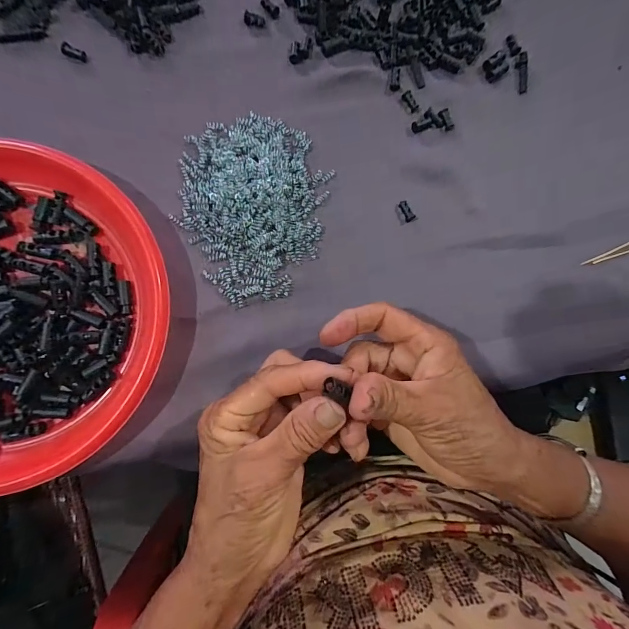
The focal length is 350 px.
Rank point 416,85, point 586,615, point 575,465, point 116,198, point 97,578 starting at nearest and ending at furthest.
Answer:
point 586,615 < point 575,465 < point 116,198 < point 416,85 < point 97,578

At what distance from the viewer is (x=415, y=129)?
0.293 metres

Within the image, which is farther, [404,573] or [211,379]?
[211,379]

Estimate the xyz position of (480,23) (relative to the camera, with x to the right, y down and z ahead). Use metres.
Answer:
(0.142, -0.250, 0.301)

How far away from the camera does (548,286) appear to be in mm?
298

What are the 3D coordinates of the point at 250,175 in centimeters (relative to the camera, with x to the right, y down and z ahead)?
(-4.9, -10.5, 26.6)

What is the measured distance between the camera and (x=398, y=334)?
21.4 cm

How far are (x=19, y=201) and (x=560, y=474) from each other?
407 millimetres

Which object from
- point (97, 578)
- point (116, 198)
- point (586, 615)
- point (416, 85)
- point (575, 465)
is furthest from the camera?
point (97, 578)

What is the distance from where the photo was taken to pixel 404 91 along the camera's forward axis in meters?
0.292

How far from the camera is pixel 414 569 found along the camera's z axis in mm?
218

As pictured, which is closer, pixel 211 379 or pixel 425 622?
pixel 425 622

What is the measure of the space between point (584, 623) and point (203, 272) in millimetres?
306

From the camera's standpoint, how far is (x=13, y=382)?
238 mm

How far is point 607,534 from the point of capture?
0.783 feet

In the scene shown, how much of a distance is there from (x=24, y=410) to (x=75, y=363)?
0.146 ft

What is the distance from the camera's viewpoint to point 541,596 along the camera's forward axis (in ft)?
0.635

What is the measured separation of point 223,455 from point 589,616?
0.690 ft

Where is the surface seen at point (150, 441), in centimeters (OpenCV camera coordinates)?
(-12.0, 9.2, 25.6)

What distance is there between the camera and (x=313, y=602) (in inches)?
8.43

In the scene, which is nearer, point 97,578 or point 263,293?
point 263,293

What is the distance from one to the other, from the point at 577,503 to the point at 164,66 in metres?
0.425

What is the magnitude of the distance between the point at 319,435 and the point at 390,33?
32.2 cm
